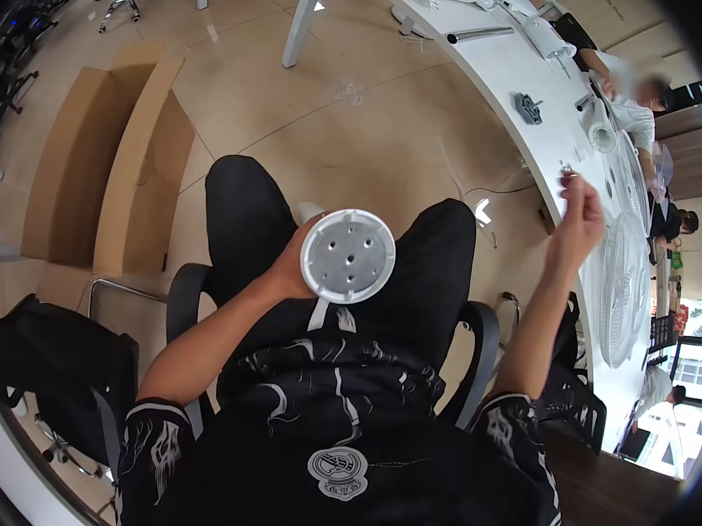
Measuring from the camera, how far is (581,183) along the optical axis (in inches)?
8.54

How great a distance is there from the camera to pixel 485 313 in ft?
1.601

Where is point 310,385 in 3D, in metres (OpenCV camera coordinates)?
(-0.055, 0.171, 0.347)

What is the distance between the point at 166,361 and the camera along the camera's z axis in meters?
0.258

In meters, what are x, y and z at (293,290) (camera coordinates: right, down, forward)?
(-0.068, 0.033, 0.313)

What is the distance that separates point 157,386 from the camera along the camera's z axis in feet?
0.782

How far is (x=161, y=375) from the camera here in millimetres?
245

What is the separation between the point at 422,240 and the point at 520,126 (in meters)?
0.333

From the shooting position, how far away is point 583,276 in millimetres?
459

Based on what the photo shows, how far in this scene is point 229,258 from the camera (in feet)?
1.435

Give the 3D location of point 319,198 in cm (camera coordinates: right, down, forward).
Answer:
(-12.7, -26.3, 107.7)

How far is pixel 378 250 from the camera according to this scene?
0.302 m

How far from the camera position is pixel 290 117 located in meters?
1.047

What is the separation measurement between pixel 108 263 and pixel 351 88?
1235mm
